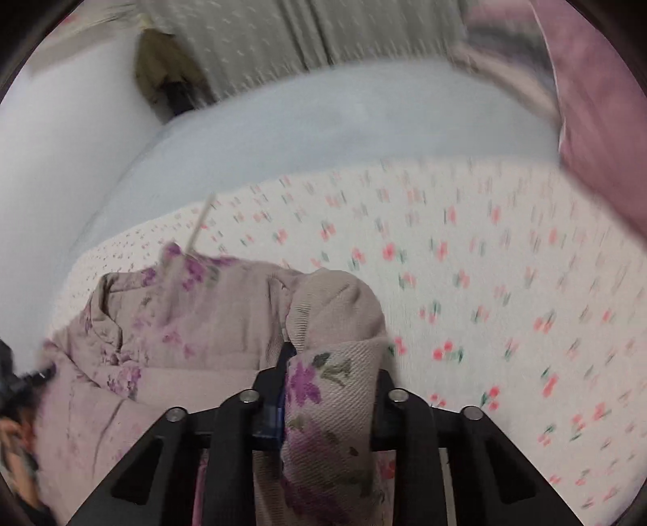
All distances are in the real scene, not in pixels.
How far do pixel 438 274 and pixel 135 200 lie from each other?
676mm

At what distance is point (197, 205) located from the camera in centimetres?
31.9

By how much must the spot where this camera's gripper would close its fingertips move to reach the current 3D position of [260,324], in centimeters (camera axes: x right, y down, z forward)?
(-4.4, -1.0, 3.0)

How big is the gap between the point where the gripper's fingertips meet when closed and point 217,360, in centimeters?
8.1

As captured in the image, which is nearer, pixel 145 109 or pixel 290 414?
pixel 290 414

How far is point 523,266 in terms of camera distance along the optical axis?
148mm

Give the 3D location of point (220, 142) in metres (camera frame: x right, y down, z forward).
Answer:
(-0.236, -0.320, 0.464)

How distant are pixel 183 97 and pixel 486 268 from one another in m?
2.226

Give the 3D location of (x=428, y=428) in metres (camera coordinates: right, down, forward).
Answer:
(0.031, 0.044, 0.062)

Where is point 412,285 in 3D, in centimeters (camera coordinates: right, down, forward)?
(6.1, 0.1, 16.7)

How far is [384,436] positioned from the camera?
6.7 cm

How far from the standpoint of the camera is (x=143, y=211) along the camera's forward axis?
40.3 cm

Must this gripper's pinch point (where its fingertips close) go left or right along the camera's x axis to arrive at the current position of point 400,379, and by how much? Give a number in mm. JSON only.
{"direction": "right", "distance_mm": 44}

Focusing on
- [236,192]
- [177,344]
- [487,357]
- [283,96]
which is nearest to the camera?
[487,357]

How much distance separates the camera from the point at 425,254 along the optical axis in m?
0.178

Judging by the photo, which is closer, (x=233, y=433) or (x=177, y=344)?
(x=233, y=433)

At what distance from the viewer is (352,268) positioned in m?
0.187

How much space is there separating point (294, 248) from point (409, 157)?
6.84 inches

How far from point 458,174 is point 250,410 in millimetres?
270

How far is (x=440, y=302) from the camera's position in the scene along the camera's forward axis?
0.508ft

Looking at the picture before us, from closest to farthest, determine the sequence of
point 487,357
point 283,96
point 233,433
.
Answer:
point 233,433, point 487,357, point 283,96

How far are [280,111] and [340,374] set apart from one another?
1.935 feet

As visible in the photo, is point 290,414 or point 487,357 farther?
point 487,357

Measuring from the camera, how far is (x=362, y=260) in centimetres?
18.9

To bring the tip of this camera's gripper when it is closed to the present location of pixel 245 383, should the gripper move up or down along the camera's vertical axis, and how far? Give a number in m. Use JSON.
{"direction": "down", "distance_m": 0.025}

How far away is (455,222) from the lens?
186 mm
